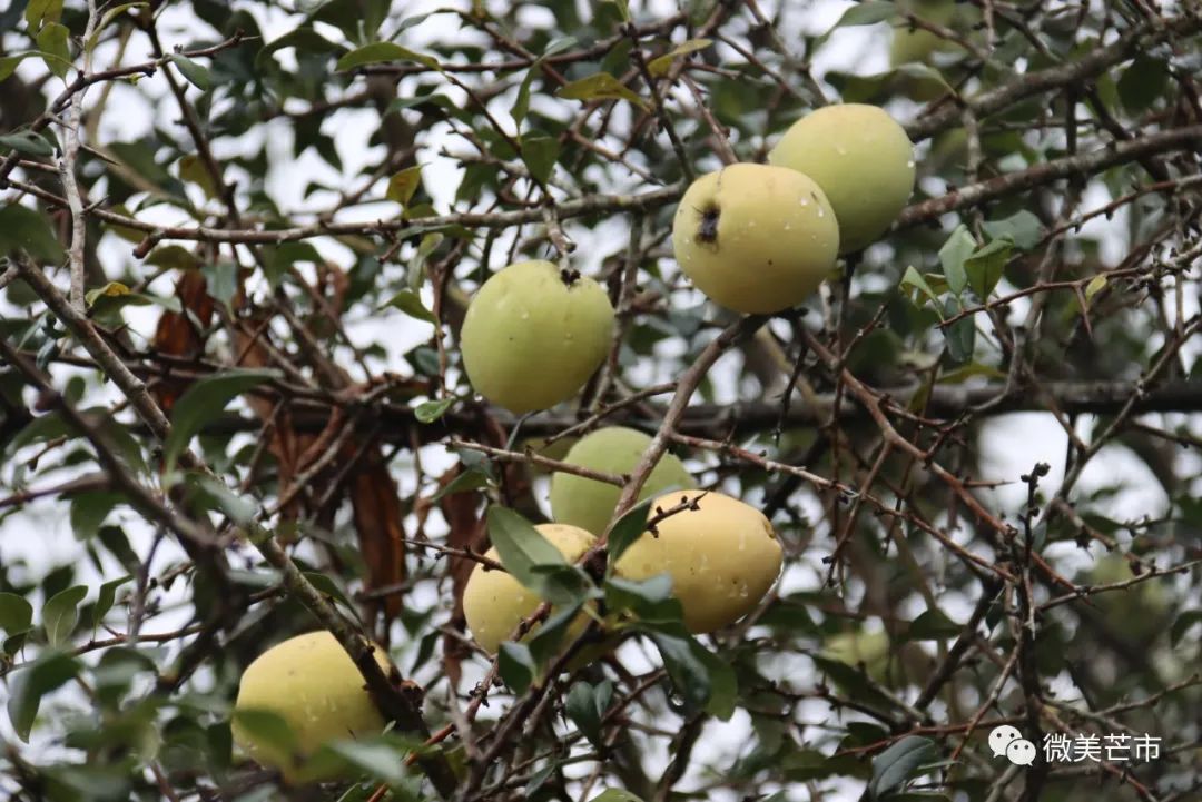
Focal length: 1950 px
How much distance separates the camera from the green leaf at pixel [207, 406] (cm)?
Roughly 71.9 cm.

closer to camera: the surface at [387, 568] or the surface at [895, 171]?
The surface at [895, 171].

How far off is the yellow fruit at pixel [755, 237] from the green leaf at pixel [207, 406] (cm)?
Roughly 29.1 cm.

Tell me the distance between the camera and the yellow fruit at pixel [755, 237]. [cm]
Roughly 89.8 cm.

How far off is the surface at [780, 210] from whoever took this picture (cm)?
Roughly 90.1 cm.

